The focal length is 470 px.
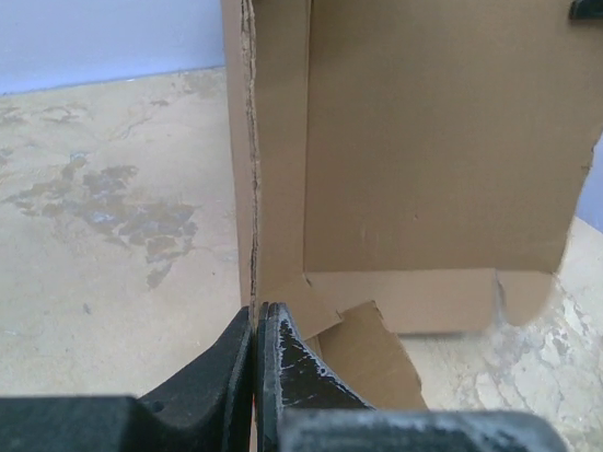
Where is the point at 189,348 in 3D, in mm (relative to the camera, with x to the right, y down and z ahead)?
(-87, 95, 361)

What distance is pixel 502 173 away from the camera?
0.388 meters

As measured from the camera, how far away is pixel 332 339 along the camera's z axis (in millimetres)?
394

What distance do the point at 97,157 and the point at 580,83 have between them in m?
0.457

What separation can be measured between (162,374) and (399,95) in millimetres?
270

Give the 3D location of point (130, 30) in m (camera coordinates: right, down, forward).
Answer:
(-0.237, -0.272, 0.649)

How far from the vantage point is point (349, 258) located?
0.408 m

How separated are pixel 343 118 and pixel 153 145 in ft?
0.925

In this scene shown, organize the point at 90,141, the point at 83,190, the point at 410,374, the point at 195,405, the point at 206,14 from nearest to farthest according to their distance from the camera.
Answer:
the point at 195,405 → the point at 410,374 → the point at 83,190 → the point at 90,141 → the point at 206,14

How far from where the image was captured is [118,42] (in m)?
0.646

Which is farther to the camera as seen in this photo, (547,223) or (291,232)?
(547,223)

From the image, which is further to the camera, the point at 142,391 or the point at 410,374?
the point at 410,374

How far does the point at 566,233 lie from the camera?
416 mm

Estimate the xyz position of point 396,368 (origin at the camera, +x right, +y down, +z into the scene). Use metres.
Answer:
(0.080, 0.120, 0.395)

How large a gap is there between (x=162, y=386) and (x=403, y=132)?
31.6 centimetres

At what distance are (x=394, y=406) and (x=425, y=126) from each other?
0.722ft

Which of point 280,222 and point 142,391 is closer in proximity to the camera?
point 142,391

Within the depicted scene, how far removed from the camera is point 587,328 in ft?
1.655

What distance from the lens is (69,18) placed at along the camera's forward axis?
0.582 metres

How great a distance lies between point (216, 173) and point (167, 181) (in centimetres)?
5.8

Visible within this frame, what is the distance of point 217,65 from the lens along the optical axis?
0.790m

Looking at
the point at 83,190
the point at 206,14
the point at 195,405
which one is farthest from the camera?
the point at 206,14

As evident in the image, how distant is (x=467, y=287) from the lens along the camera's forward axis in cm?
43.3
